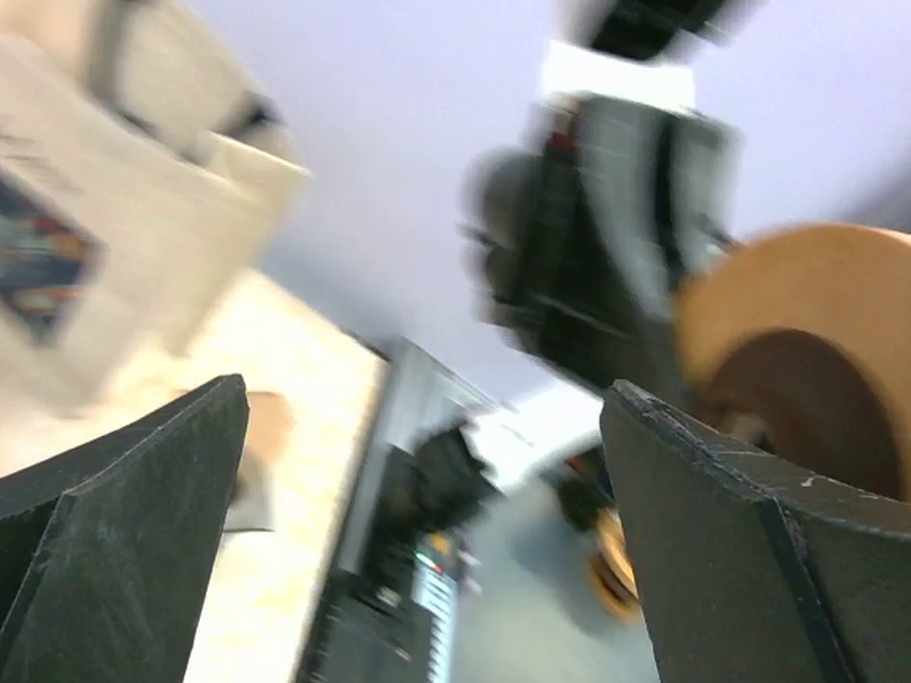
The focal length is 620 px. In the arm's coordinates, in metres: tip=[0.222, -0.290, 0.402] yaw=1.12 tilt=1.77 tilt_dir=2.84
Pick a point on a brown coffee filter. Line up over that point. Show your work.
Brown coffee filter: at (793, 335)
Where the gripper would land: below the picture
Error right in the picture ≈ 0.069 m
Error up in the picture ≈ 0.010 m
Picture right, in the arm's axes = (cos(yaw), sin(yaw)) = (cos(1.12), sin(1.12)) = (0.436, 0.900)
Picture up, in the arm's axes = (-sin(yaw), cos(yaw)) = (-0.900, 0.436)
Move = error right · picture right + error up · picture up = 0.069 · (0.436, 0.900) + 0.010 · (-0.900, 0.436) = (0.021, 0.066) m
New position = tip + move = (0.222, -0.290) + (0.021, 0.066) = (0.243, -0.224) m
Length of the move = √(0.021² + 0.066²) = 0.069 m
Lined up before moving (within 0.02 m)? 0.069 ≥ 0.02, so no
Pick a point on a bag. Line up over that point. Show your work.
Bag: at (81, 221)
Where the gripper would land: below the picture
Error right in the picture ≈ -0.144 m
Error up in the picture ≈ 0.280 m
Picture right, in the arm's axes = (cos(yaw), sin(yaw)) = (cos(1.12), sin(1.12)) = (0.436, 0.900)
Picture up, in the arm's axes = (-sin(yaw), cos(yaw)) = (-0.900, 0.436)
Move = error right · picture right + error up · picture up = -0.144 · (0.436, 0.900) + 0.280 · (-0.900, 0.436) = (-0.315, -0.008) m
New position = tip + move = (0.222, -0.290) + (-0.315, -0.008) = (-0.093, -0.298) m
Length of the move = √((-0.315)² + (-0.008)²) = 0.315 m
Lined up before moving (within 0.02 m)? 0.315 ≥ 0.02, so no
